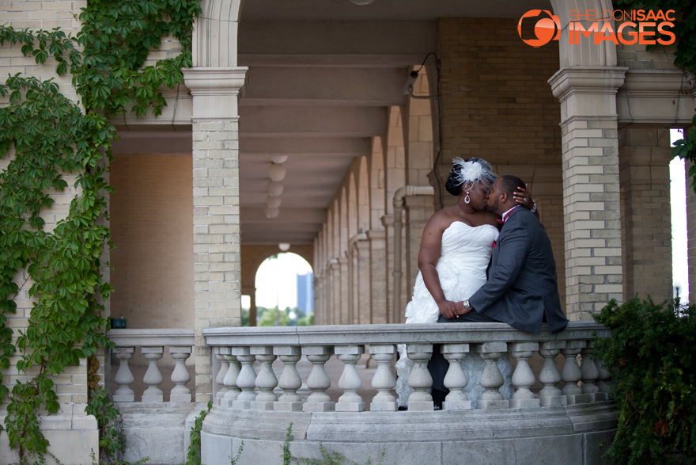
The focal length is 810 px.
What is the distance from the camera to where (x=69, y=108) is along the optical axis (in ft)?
24.6

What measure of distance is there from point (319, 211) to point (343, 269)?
5.43 meters

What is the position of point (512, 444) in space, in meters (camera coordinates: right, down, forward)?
(1.23, 1.58, 6.03)

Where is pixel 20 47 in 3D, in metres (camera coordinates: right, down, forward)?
(-3.10, -1.75, 7.64)

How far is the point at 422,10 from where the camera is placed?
510 inches

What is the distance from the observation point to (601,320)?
21.0 feet

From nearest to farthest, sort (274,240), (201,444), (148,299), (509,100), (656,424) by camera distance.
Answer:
1. (656,424)
2. (201,444)
3. (509,100)
4. (148,299)
5. (274,240)

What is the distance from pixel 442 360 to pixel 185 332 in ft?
8.31

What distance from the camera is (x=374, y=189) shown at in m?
21.2

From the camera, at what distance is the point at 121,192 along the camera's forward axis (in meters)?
18.8

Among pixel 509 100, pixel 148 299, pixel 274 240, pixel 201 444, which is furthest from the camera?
pixel 274 240

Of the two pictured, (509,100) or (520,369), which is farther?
(509,100)

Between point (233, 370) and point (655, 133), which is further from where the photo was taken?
point (655, 133)

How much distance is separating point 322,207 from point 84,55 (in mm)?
26442

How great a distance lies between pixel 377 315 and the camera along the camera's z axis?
2148cm

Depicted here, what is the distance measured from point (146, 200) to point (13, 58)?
11.5 meters

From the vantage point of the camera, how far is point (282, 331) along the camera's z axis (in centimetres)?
634

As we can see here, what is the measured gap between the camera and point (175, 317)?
19297 mm

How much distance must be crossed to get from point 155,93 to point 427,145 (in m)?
8.84

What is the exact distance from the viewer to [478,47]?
13.1 meters

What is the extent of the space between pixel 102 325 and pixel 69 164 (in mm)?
1526

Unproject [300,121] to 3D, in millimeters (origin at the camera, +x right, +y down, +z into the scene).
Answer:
(-1118, -2588, 18859)
